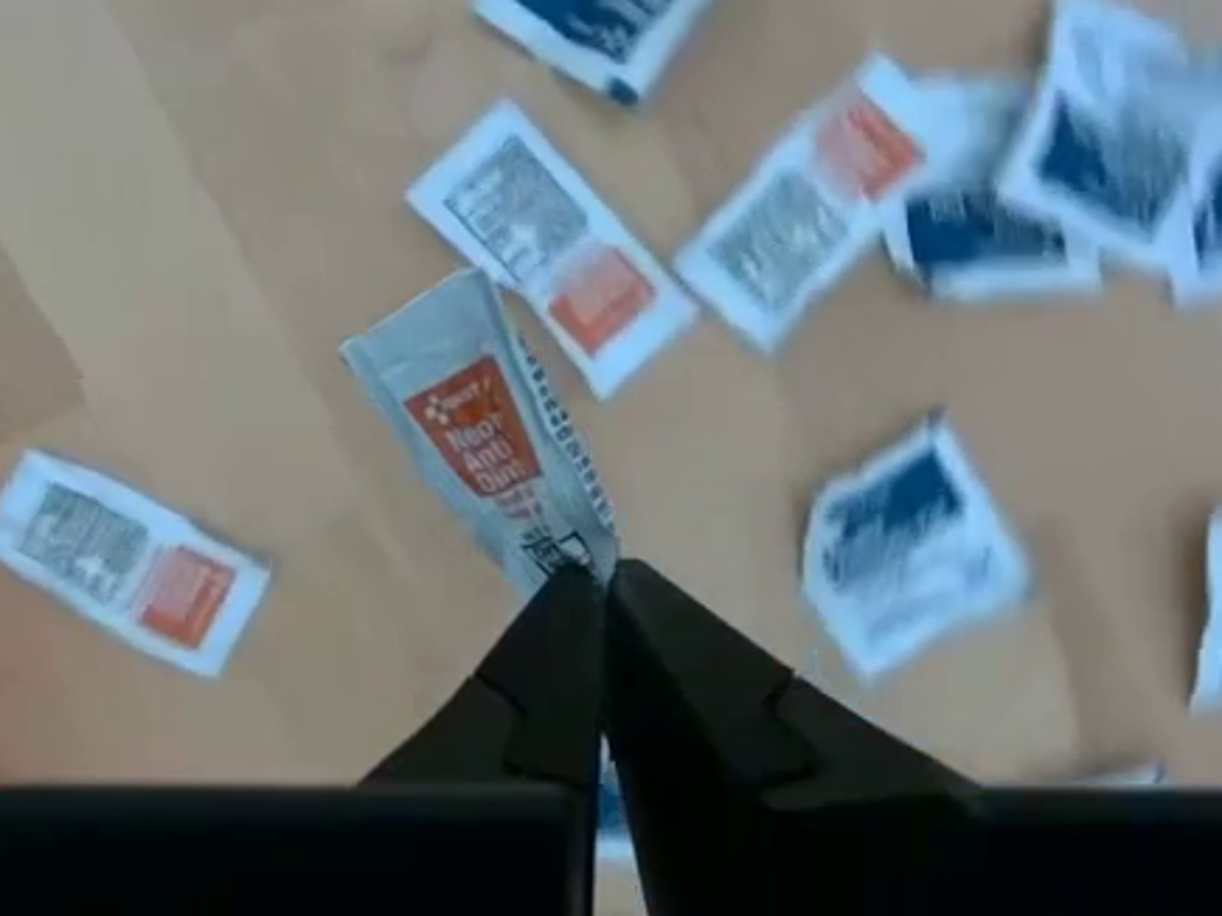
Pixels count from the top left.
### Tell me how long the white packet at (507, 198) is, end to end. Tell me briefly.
Approximately 6.3 cm.

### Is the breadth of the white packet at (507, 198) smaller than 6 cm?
yes

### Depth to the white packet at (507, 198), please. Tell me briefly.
20.0 cm or so.

